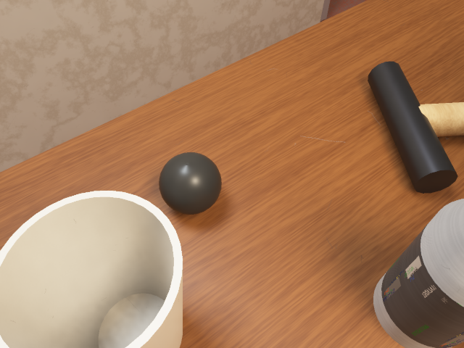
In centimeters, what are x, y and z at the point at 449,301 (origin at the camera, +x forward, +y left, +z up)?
(14.7, -8.6, -5.1)

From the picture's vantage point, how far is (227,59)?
0.727 m

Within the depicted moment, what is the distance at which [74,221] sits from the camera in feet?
0.506

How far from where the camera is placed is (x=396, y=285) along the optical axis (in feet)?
0.589

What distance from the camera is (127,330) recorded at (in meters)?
0.199

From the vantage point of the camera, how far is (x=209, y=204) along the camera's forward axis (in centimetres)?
22.8

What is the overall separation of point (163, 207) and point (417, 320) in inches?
6.29

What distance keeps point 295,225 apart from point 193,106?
13.4 centimetres

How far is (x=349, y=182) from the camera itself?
0.855 feet

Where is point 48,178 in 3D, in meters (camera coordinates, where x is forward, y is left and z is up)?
(0.265, 0.131, -0.003)

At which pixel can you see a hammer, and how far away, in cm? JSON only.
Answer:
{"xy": [417, 127], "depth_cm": 25.6}

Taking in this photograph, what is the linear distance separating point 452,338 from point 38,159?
27.9 cm

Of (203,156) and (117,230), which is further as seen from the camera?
(203,156)

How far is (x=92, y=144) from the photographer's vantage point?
0.283 m

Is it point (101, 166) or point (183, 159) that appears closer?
point (183, 159)

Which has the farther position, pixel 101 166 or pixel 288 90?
pixel 288 90

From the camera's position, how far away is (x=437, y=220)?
15.1cm

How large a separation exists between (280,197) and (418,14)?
10.91 inches
